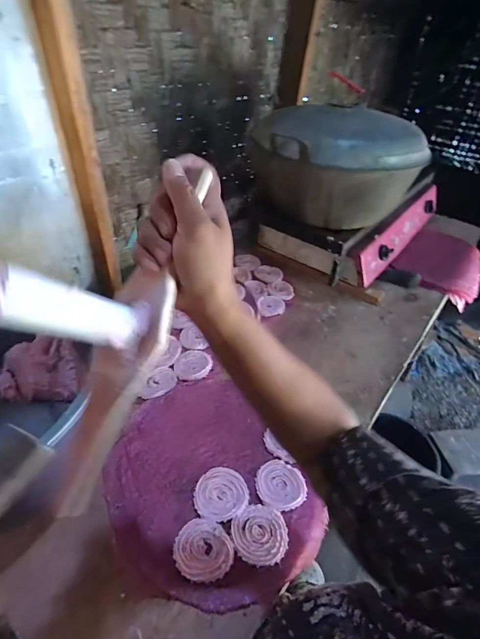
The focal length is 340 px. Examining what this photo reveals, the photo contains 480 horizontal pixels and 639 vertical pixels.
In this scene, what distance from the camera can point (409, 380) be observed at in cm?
188.7

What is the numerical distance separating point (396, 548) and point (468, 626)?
57mm

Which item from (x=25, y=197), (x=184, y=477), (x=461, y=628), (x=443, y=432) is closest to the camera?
(x=461, y=628)

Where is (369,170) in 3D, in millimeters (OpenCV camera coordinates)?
(275, -318, 725)

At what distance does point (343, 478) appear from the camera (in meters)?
0.311

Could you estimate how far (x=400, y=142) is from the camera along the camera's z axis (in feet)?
2.475

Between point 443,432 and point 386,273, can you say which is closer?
point 386,273

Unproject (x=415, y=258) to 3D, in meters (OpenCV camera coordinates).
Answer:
(0.573, -0.201, 1.114)

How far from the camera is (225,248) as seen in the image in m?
0.274

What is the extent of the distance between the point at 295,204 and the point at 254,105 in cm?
54.7

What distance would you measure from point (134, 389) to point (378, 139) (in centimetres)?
80.6

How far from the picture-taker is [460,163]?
6.260ft

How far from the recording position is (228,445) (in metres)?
0.613

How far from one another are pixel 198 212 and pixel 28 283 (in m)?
0.125

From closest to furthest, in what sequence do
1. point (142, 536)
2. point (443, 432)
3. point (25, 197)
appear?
point (142, 536) < point (25, 197) < point (443, 432)

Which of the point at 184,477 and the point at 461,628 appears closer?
the point at 461,628

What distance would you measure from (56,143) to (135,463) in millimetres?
654

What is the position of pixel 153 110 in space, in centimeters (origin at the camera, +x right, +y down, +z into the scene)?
(-22.9, -54.9, 89.6)

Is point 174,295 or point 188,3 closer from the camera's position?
point 174,295

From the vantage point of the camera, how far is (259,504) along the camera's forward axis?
532mm

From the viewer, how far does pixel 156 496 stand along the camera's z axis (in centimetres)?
53.6

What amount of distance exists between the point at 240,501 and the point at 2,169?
751 mm

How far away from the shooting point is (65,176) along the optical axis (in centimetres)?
75.2
